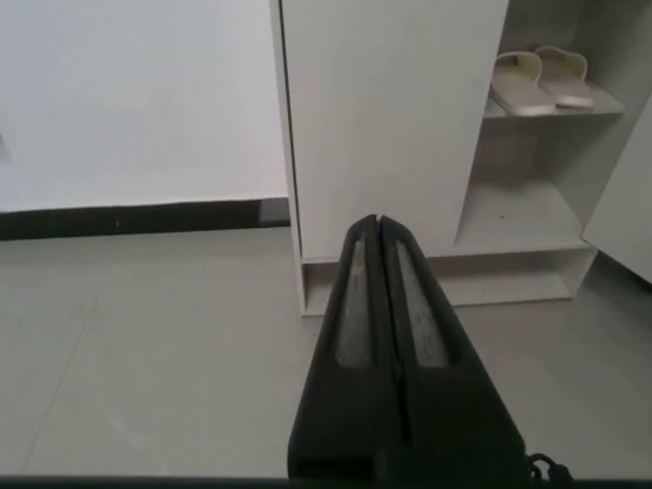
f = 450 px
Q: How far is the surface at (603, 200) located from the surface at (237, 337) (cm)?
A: Close to 72.1 centimetres.
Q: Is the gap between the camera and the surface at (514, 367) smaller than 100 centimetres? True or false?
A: True.
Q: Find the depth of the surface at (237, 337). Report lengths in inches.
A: It's about 34.6 inches away.
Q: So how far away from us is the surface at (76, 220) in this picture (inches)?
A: About 41.7 inches.
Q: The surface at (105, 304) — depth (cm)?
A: That's 94.6 centimetres.
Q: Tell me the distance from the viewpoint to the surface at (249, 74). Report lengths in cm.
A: Depth: 86.9 centimetres.
